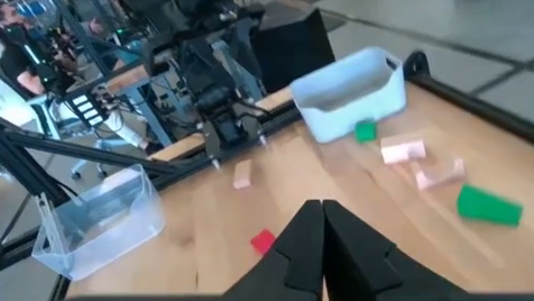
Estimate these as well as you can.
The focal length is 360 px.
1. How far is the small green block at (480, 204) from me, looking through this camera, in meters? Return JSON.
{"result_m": 0.414}
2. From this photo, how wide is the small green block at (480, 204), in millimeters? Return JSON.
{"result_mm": 34}
